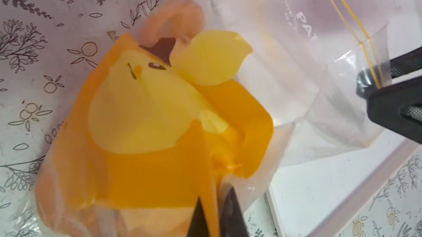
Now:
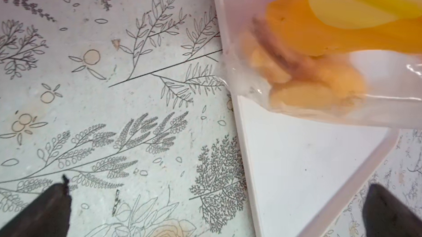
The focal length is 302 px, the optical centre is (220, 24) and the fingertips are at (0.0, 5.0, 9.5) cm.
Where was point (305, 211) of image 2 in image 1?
[330, 195]
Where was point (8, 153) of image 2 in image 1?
[19, 138]
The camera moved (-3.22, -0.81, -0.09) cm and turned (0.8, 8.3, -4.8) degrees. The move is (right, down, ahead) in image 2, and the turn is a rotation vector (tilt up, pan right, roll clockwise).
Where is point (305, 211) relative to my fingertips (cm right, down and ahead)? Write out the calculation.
Same point in image 1: (330, 195)
Lens distortion: small
With the camera's turn undone = (330, 195) rotated by (-0.8, -8.3, 4.8) degrees = (269, 201)
Disparity in x = 269 - 305 = -36 px
Pixels from centre = 269 - 220 = 49 px
Depth = (focal length * move right - pixels from centre * move ahead) / disparity = (302 * (-3.22) - 49 * (-0.09)) / (-36) = (-972.44 - (-4.41)) / (-36) = -968.03 / (-36) = 26.9 cm
Right of the camera: about 7.6 cm
Down from the camera: about 15.6 cm
Offset = (right, down, depth) - fingertips = (7.6, 15.6, 26.9) - (0.0, 5.0, 9.5) = (7.6, 10.6, 17.4) cm
Is that point where the fingertips would close? no
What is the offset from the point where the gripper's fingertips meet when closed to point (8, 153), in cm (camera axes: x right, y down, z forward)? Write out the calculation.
Same point in image 1: (19, 138)
Lens distortion: small
With the camera's turn undone = (19, 138) rotated by (-0.8, -8.3, 4.8) degrees = (-64, 136)
Disparity in x = -64 - 8 = -72 px
Pixels from centre = -64 - 220 = -284 px
Depth = (focal length * move right - pixels from centre * move ahead) / disparity = (302 * (-3.22) - (-284) * (-0.09)) / (-72) = (-972.44 - 25.56) / (-72) = -998 / (-72) = 13.9 cm
Right of the camera: about -9.7 cm
Down from the camera: about 5.6 cm
Offset = (right, down, depth) - fingertips = (-9.7, 5.6, 13.9) - (0.0, 5.0, 9.5) = (-9.7, 0.6, 4.4) cm
Is that point where the fingertips would close? no
